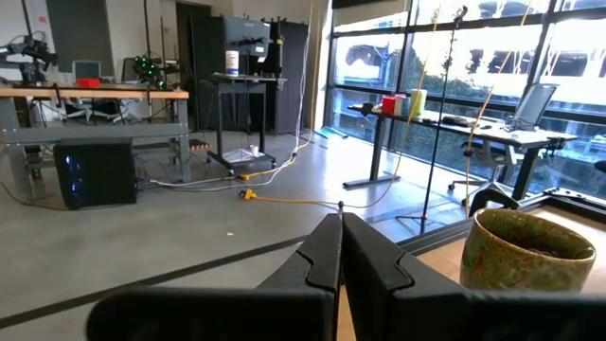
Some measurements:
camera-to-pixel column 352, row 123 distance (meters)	4.5
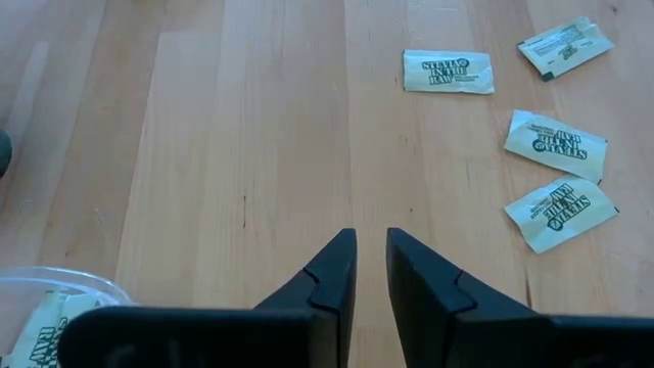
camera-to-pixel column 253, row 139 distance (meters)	0.2
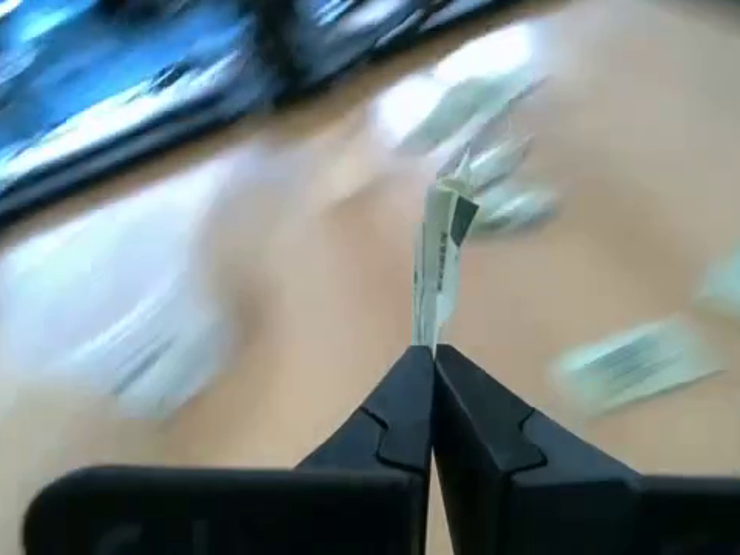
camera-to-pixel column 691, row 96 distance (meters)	0.4
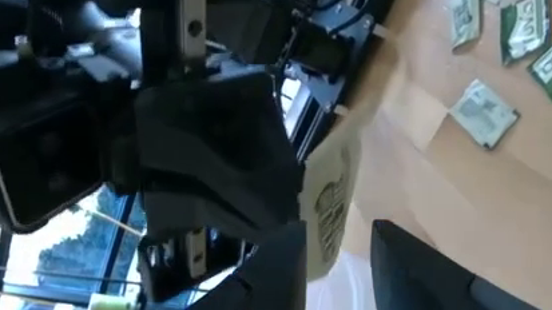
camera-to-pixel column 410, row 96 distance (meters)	0.4
